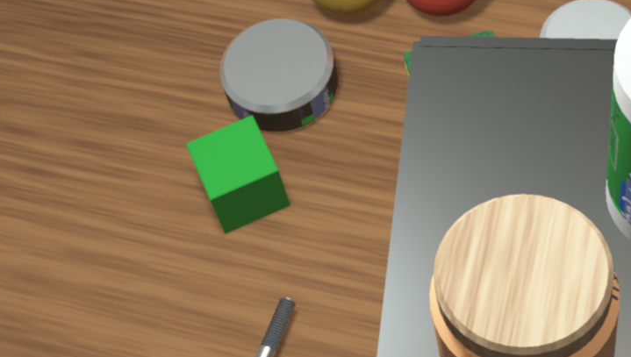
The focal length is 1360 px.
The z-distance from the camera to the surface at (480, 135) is 67 centimeters.
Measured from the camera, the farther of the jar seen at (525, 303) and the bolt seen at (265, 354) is the bolt.
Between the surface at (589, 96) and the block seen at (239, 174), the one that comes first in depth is the surface at (589, 96).
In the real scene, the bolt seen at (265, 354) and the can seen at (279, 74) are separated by 21 centimeters, point to point.
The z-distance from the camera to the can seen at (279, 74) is 100 centimeters.
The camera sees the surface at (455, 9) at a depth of 101 centimeters.
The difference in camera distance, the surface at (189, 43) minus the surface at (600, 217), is 43 centimeters.
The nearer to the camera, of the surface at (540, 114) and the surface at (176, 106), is the surface at (540, 114).
